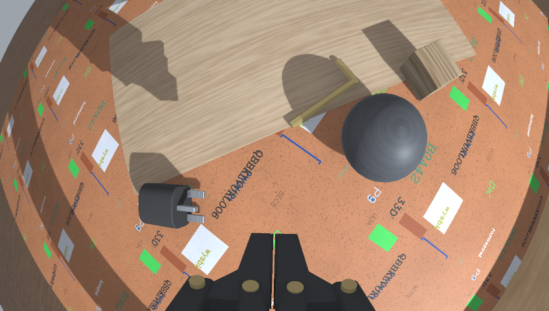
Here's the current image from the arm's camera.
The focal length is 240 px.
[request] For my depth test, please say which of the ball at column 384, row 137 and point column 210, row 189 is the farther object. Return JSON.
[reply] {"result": "point column 210, row 189"}
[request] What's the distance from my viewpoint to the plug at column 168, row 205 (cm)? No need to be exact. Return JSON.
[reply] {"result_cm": 17}
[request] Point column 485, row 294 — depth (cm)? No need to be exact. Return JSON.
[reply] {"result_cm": 16}
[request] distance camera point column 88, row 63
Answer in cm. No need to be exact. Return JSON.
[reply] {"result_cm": 25}
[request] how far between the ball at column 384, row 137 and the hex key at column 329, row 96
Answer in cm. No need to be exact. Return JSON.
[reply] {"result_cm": 8}
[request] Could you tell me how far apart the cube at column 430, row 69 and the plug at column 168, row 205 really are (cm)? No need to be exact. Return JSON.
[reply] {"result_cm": 24}
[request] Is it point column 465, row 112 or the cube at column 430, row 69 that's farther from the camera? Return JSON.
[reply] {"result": "point column 465, row 112"}
